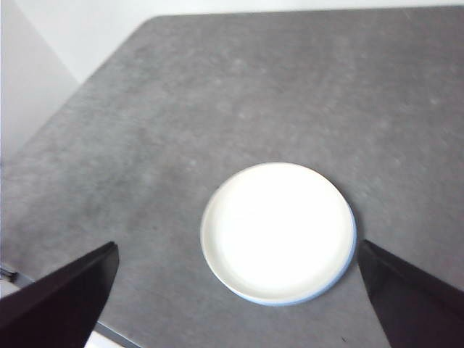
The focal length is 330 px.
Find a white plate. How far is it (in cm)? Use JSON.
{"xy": [278, 237], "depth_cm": 45.8}
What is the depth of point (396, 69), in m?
0.586
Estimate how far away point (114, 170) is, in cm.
64.3
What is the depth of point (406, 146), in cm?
48.8
